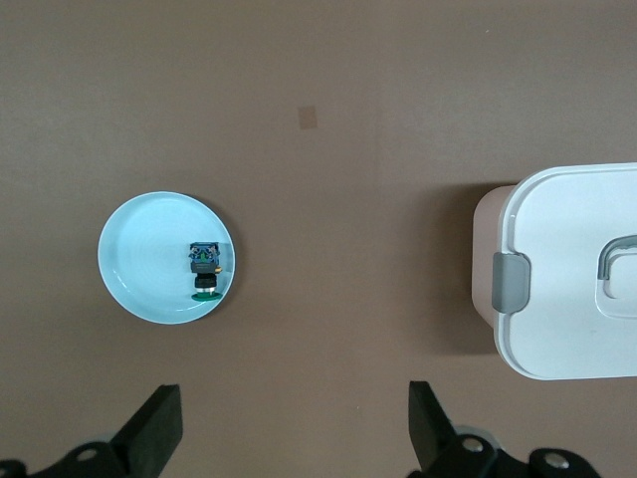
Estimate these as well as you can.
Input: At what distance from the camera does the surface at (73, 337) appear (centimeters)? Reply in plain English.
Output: 55.4 centimeters from the camera.
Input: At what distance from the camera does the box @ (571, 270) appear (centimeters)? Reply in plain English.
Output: 40.1 centimeters from the camera.
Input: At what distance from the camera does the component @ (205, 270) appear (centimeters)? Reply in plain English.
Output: 51.5 centimeters from the camera.
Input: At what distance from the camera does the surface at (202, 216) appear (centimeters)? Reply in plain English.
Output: 53.0 centimeters from the camera.
